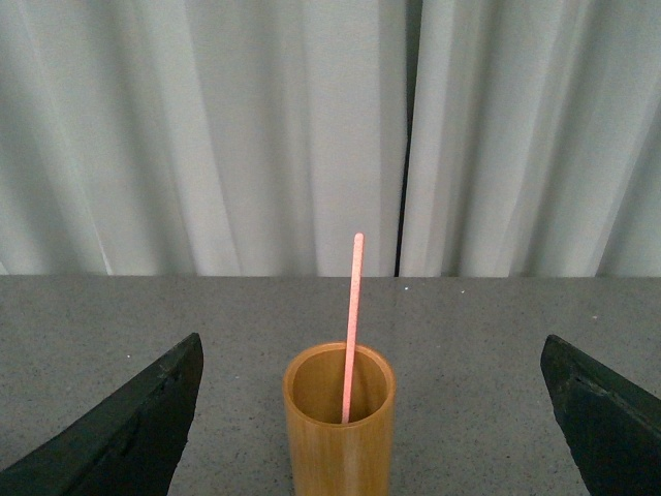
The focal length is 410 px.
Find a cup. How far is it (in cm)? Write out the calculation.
Position in the image: (341, 459)
Edges: (287, 419), (392, 419)
Apparent span = 392 - 287 = 105 px
Physical span ≈ 7.1 cm
Distance from the camera = focal length * physical span / apparent span = 410 * 7.1 / 105 = 27.7 cm
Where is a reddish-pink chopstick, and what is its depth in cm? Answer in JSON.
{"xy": [358, 242], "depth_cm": 31.0}
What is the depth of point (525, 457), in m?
0.378
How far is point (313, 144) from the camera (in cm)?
55.3
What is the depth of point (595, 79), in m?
0.520
